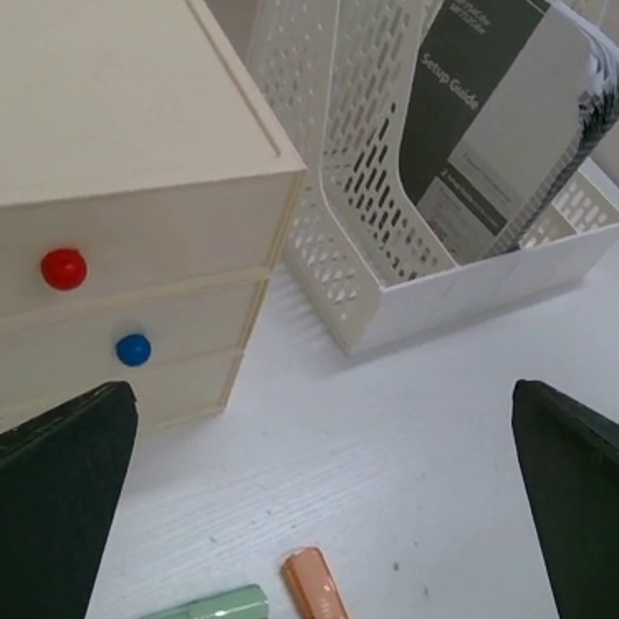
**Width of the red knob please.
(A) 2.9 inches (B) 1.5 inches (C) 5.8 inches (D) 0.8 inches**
D

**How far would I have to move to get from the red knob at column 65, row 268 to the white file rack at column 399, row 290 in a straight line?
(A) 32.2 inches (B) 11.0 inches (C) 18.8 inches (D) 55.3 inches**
B

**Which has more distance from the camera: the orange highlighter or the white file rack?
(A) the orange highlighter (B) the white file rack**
B

